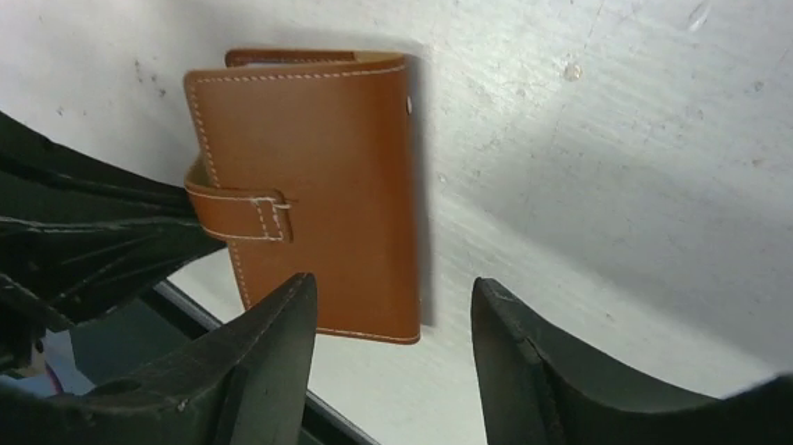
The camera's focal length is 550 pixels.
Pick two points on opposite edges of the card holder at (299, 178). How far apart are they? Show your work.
True size ≈ 8.2 cm
Opposite edges: (191, 199), (414, 193)
Apparent size = sqrt((414 - 191)^2 + (199 - 193)^2) = 223 px
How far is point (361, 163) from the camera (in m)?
0.174
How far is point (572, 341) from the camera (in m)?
0.098
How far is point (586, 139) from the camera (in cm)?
15.2
